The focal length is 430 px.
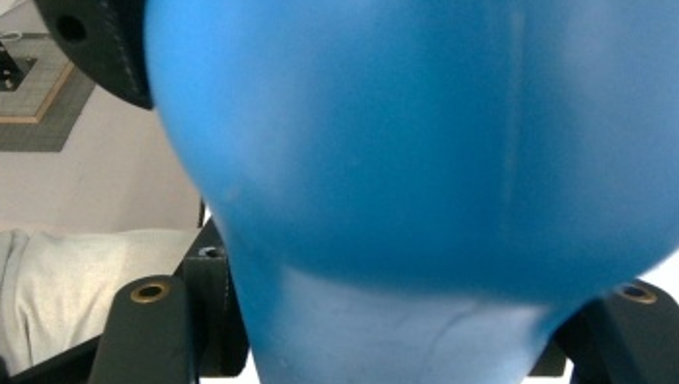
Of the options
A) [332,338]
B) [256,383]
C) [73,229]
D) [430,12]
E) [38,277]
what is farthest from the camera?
[73,229]

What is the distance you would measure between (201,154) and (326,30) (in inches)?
0.76

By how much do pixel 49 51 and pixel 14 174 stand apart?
509 millimetres

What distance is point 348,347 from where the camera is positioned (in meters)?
0.059

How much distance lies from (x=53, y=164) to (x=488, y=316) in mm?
1315

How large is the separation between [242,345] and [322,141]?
55 millimetres

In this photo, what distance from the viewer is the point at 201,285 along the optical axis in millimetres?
81

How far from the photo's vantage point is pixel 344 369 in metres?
0.064

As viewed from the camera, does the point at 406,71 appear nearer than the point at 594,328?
Yes

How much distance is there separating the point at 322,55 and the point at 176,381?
0.045 meters

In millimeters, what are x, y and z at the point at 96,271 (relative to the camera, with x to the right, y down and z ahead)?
(-230, 76, 391)

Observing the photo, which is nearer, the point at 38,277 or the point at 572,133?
the point at 572,133

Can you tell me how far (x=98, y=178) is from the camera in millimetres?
1084

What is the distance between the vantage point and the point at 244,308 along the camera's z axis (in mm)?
69

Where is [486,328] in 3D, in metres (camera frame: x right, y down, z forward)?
(0.019, 0.018, 0.056)

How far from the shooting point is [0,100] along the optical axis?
1207 millimetres

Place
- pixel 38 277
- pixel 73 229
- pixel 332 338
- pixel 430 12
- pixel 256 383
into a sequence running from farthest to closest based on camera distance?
pixel 73 229 > pixel 38 277 > pixel 256 383 > pixel 332 338 > pixel 430 12

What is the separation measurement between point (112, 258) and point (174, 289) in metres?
0.384

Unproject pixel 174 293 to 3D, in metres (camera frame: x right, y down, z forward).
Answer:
(-0.029, 0.018, 0.073)

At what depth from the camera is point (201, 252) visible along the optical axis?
89 millimetres

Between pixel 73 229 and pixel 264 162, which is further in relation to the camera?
pixel 73 229

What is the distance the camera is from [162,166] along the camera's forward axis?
3.661ft

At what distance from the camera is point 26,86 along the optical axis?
49.02 inches
